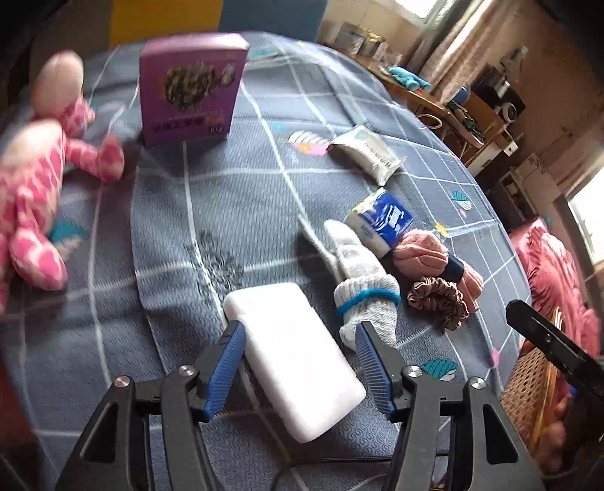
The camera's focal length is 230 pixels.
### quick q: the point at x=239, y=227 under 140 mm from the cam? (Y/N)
N

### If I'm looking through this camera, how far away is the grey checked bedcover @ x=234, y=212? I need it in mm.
194 mm

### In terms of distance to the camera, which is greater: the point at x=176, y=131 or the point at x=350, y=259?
The point at x=176, y=131

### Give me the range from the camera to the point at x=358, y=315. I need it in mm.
142 mm

